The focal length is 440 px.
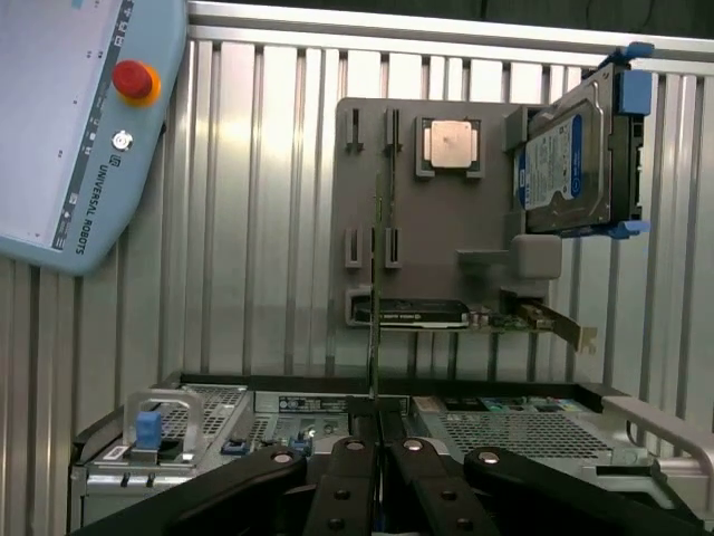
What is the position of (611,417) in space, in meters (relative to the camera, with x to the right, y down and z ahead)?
(0.215, 0.121, 0.366)

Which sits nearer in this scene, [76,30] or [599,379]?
[76,30]

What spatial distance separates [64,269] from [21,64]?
0.595 feet

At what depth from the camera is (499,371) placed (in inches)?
16.97

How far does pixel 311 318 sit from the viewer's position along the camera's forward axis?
42.0 centimetres

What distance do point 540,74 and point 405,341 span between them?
0.294 meters

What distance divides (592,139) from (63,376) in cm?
48.6

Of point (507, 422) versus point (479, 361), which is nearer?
point (507, 422)

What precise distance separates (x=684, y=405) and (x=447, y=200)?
0.323m

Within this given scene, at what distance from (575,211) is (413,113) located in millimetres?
180

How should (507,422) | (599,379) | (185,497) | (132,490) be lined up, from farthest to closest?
1. (599,379)
2. (507,422)
3. (132,490)
4. (185,497)

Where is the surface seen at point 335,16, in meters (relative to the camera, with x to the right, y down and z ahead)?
(-0.020, -0.245, 0.416)

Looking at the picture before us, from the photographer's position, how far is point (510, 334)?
1.418ft

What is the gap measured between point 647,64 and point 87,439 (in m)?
0.573

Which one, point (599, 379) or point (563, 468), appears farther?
point (599, 379)

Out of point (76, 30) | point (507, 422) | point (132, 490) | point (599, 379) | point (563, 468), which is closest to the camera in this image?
point (132, 490)

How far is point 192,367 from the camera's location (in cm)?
41.5

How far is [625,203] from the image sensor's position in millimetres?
276

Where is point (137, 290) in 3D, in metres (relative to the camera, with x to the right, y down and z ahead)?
(-0.205, 0.017, 0.411)

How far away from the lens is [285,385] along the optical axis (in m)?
0.405

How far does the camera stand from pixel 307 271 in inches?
16.48

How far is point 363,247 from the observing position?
1.350 feet

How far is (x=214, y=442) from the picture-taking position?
11.37 inches
